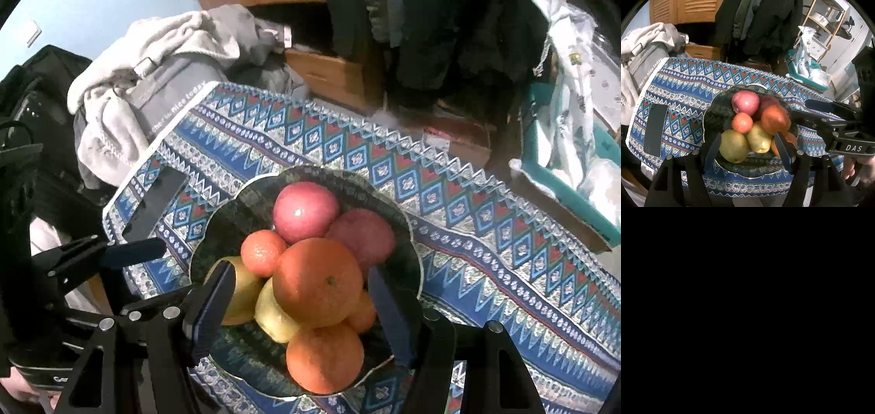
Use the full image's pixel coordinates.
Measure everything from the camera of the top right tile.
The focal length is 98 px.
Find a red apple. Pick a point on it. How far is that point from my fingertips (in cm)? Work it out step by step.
Where the fingertips would meet: pixel (747, 132), depth ≈ 13.1 cm
Red apple: pixel (745, 102), depth ≈ 22.7 cm
Ahead = object depth - fingertip depth = 22.7 - 13.1 = 9.6 cm
Right of the fingertips ≈ -0.5 cm
Down from the fingertips ≈ -4.5 cm
Distance = sqrt(ahead^2 + right^2 + down^2) = sqrt(9.6^2 + (-0.5)^2 + (-4.5)^2) = 10.6 cm
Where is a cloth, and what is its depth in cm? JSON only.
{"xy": [687, 82], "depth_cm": 27.0}
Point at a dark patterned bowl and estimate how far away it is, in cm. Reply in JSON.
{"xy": [716, 117], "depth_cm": 26.3}
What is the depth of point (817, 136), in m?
0.312
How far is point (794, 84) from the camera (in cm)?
36.1
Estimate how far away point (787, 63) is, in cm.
52.6
